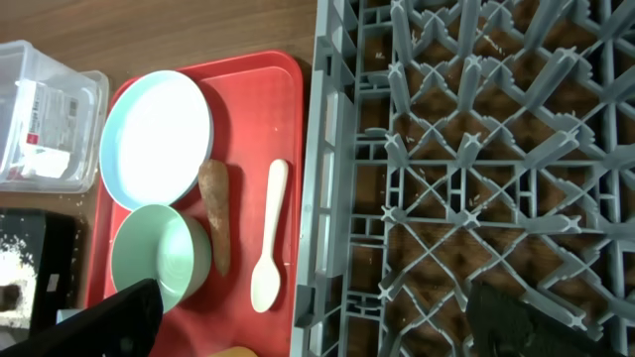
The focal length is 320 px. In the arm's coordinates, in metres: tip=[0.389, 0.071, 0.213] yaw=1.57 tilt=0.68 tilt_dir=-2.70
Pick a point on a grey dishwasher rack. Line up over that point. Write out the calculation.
Grey dishwasher rack: at (476, 149)
Where the gripper would land: (391, 255)
Error right in the image ≈ 0.069 m
Error up in the image ≈ 0.078 m
Image right, in the arm's axes = (cos(yaw), sin(yaw)) = (cos(1.57), sin(1.57)) = (0.001, 1.000)
Image up, in the arm's axes = (-sin(yaw), cos(yaw)) = (-1.000, 0.001)
Move = error right * image right + error up * image up = 0.069 * (0.001, 1.000) + 0.078 * (-1.000, 0.001) = (-0.078, 0.069) m
New position = tip + move = (0.389, 0.071) + (-0.078, 0.069) = (0.311, 0.140) m
Distance to move = sqrt((-0.078)^2 + 0.069^2) = 0.104 m
Lined up before the move (within 0.02 m)? 0.104 >= 0.02, so no
